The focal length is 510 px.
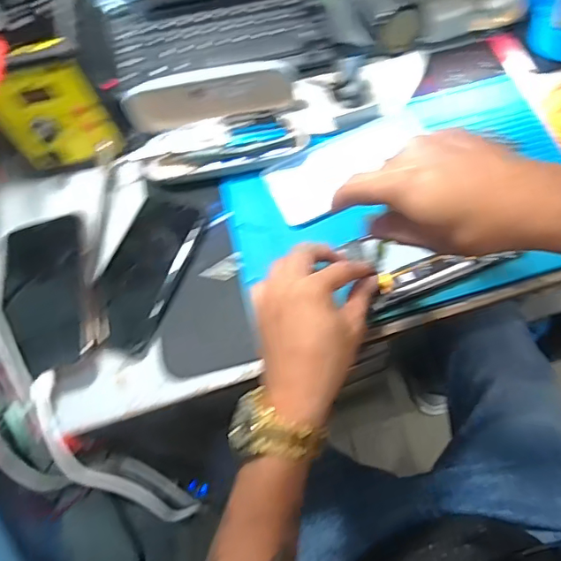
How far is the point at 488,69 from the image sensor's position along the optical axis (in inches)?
20.44

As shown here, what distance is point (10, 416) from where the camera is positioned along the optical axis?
16.05 inches

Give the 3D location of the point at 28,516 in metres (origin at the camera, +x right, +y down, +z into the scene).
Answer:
(-0.203, 0.196, 0.480)

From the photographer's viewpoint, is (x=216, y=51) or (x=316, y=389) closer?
(x=316, y=389)

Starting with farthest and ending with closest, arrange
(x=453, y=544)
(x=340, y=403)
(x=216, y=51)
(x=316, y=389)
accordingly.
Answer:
(x=340, y=403)
(x=216, y=51)
(x=453, y=544)
(x=316, y=389)

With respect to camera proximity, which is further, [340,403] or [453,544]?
[340,403]

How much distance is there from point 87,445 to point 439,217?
1.301ft

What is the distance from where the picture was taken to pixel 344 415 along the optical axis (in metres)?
1.080

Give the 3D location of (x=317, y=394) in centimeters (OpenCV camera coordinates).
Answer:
(3.1, 7.9, 36.4)

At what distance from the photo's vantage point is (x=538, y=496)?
0.474 m

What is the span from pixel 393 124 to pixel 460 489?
38.1 centimetres

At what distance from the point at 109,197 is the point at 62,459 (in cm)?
23.6

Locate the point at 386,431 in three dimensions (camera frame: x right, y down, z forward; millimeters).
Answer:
(234, 314, 1062)

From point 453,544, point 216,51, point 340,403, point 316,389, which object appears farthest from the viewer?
point 340,403

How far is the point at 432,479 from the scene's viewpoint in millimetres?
533

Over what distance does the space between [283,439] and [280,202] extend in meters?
0.225

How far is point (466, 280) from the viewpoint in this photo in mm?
422

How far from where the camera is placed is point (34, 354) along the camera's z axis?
0.510 metres

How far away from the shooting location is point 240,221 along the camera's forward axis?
49.2 cm

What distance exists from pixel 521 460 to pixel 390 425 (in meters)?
0.575

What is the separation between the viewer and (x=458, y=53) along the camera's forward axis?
534 mm

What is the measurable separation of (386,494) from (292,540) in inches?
8.10

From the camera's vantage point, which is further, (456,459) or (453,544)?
(456,459)
